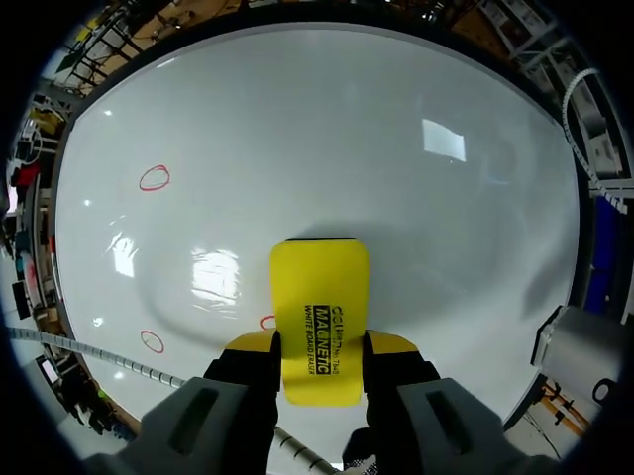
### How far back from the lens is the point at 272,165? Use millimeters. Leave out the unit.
121

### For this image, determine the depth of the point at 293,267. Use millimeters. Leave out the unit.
93

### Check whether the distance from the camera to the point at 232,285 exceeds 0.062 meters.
Yes.

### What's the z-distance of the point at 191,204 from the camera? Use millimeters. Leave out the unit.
125

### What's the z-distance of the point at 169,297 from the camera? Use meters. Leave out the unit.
0.132

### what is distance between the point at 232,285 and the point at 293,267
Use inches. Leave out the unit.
2.4

